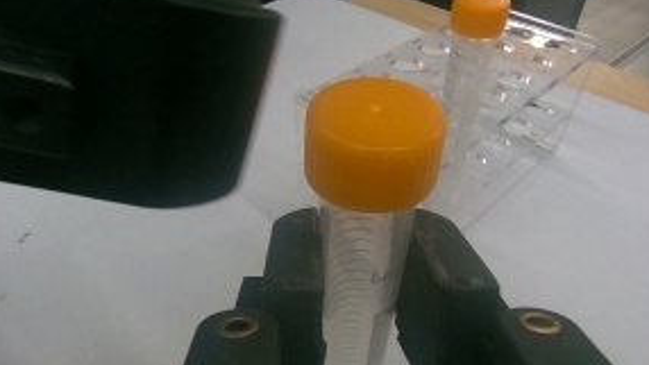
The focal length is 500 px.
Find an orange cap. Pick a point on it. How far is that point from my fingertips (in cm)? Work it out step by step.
Where the fingertips would meet: at (362, 284), depth ≈ 11.2 cm
Orange cap: at (375, 125), depth ≈ 6.3 cm
Forward = object depth − fingertip depth = 6.3 − 11.2 = -4.9 cm
Right of the fingertips ≈ -0.2 cm
Down from the fingertips ≈ -2.3 cm
Straight-line distance = √(forward² + right² + down²) = √((-4.9)² + (-0.2)² + (-2.3)²) = 5.4 cm
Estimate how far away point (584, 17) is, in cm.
217.6
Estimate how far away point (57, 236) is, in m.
0.267
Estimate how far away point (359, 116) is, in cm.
6.4
